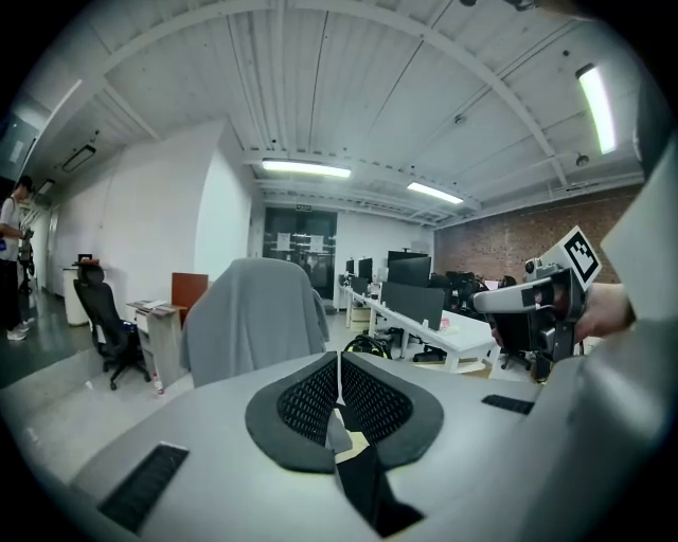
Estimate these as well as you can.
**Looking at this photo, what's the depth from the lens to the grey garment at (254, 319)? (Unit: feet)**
roughly 1.4 feet

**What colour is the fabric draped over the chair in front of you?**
The fabric draped over the chair is grey.

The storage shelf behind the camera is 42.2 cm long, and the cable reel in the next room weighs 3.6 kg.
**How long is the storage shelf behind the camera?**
42.2 cm

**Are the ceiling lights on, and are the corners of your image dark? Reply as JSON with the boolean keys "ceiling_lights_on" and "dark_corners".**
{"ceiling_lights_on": true, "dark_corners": true}

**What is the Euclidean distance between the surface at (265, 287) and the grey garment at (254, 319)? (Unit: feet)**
roughly 0.4 feet

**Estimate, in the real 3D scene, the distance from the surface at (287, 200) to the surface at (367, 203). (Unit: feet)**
roughly 6.5 feet

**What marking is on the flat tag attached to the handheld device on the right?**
It has a black-and-white square marker pattern, like a fiducial tag.

